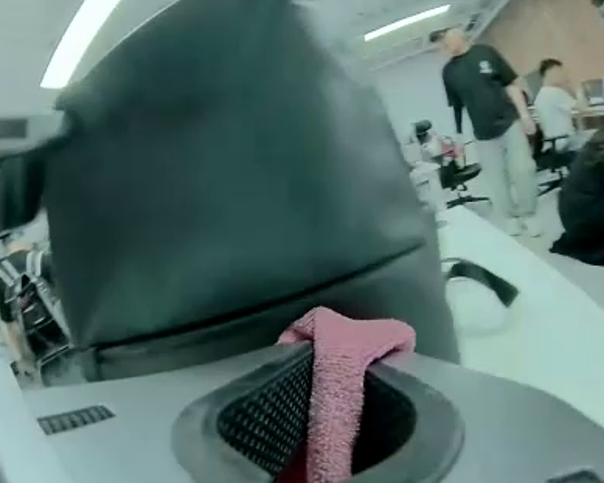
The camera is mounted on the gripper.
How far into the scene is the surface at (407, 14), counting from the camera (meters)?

approx. 2.27 m

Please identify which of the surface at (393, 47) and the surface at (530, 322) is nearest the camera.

the surface at (530, 322)

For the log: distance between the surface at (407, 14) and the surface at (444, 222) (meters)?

approx. 3.77 m

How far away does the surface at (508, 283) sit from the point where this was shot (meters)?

approx. 0.24 m

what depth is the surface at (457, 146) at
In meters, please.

approx. 2.25 m

